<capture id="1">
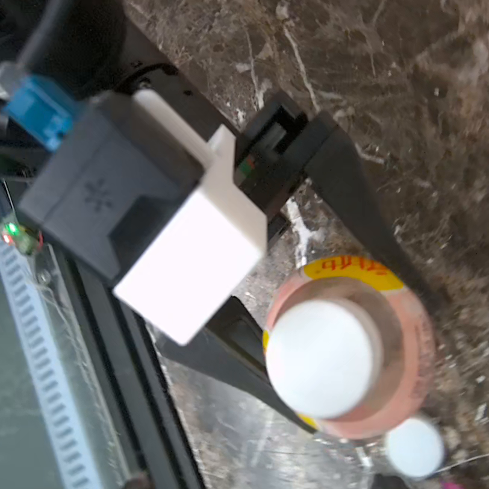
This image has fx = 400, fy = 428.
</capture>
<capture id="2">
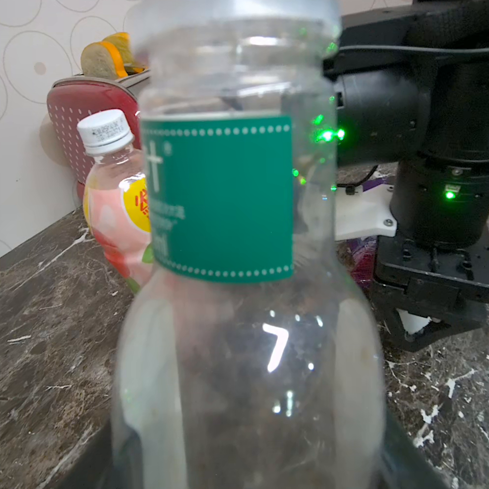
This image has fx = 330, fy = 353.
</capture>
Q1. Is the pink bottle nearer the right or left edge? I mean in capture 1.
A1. right

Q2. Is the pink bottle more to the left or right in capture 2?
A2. left

